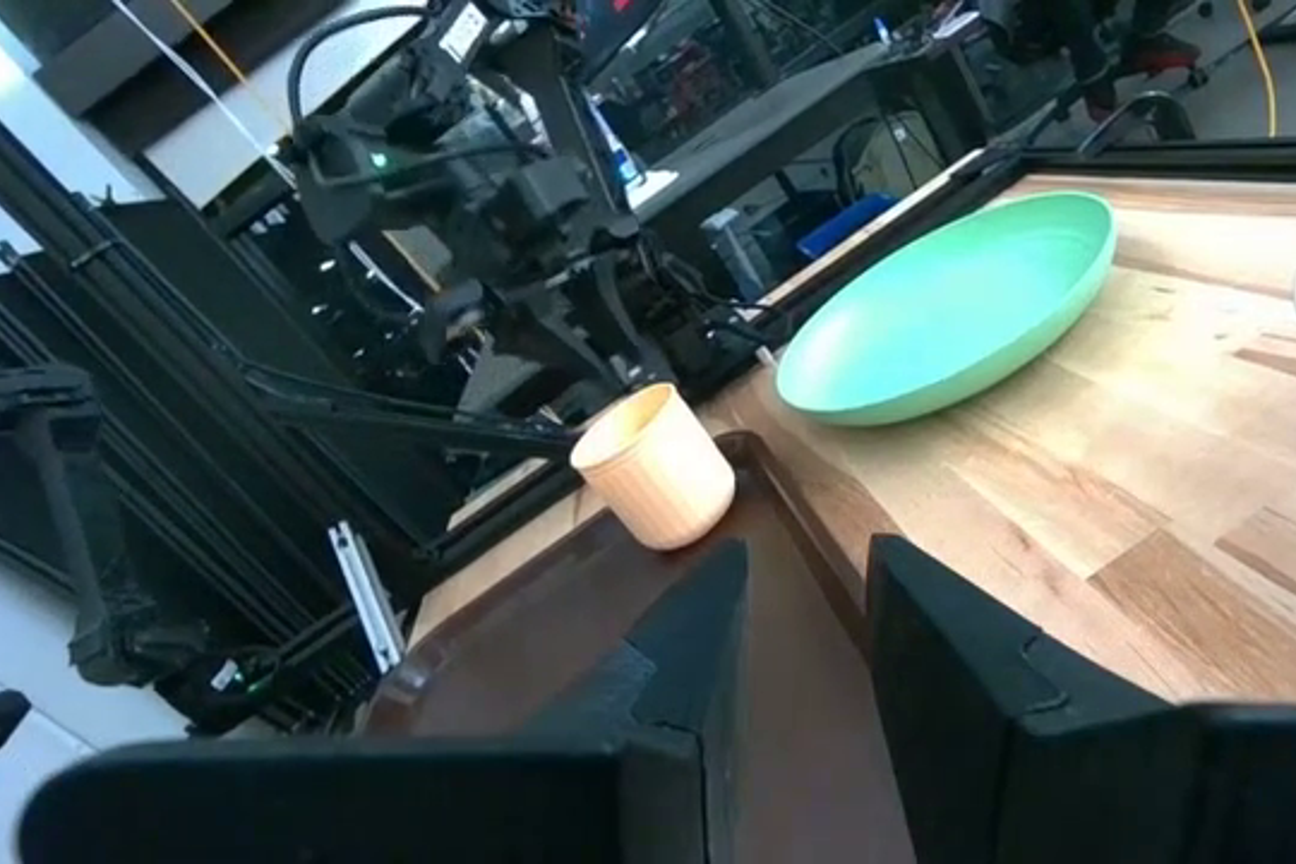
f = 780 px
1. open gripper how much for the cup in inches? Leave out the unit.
3.2
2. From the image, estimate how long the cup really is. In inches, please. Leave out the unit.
4.6
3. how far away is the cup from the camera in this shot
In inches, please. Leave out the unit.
19.7
